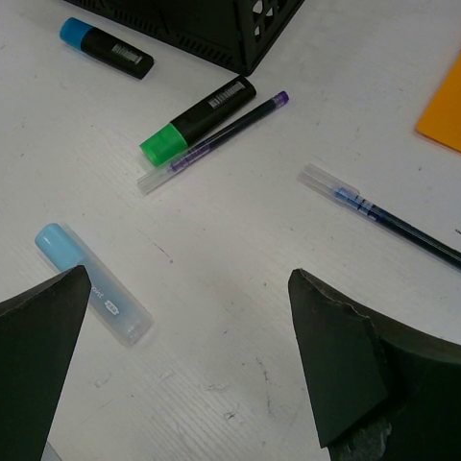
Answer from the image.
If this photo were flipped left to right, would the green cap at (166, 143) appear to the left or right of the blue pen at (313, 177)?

right

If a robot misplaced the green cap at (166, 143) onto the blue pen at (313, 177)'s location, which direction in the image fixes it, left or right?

left

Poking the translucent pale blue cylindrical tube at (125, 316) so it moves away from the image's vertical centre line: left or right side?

right

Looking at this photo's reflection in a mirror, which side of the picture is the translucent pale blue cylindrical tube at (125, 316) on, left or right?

right

